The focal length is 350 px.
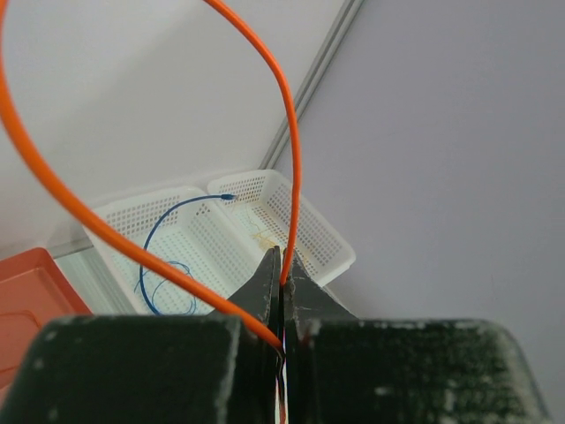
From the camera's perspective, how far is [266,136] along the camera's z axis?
0.894 meters

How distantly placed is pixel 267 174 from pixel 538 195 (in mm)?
622

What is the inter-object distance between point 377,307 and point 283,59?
2.096ft

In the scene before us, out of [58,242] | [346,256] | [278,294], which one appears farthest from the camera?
[346,256]

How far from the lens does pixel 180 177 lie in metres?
0.776

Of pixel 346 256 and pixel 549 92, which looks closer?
pixel 549 92

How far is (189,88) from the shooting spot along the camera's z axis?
60.5cm

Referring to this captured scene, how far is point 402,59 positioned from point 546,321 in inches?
23.09

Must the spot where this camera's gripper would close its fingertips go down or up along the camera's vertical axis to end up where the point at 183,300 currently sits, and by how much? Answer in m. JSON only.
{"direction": "down", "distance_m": 0.154}

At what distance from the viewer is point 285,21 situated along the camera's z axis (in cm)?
64.4

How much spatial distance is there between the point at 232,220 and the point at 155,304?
0.230m

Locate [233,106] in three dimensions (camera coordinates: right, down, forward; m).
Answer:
(-0.109, -0.226, 0.718)

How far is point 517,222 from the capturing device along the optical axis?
644mm

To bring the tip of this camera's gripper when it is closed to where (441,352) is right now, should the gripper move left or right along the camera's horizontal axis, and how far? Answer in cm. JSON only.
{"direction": "right", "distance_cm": 1.6}

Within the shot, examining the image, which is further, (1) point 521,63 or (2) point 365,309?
(2) point 365,309

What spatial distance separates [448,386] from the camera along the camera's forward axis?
1.17 inches

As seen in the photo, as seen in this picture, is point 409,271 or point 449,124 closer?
point 449,124

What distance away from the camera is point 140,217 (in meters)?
0.710

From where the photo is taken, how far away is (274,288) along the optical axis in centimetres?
9.8

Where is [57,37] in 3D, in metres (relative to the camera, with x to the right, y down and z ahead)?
(-0.273, -0.212, 0.410)

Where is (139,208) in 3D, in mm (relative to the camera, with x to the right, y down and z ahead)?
(-294, -12, 694)

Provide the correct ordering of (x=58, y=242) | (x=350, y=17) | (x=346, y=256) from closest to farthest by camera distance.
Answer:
(x=58, y=242) < (x=350, y=17) < (x=346, y=256)

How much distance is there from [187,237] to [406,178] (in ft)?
1.680

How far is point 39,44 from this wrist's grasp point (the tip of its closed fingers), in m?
0.441

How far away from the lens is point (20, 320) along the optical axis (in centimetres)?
54.3

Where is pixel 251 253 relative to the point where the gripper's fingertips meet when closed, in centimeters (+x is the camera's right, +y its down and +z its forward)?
(-7.0, 6.4, 57.0)

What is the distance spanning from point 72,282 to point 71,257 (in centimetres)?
5.8
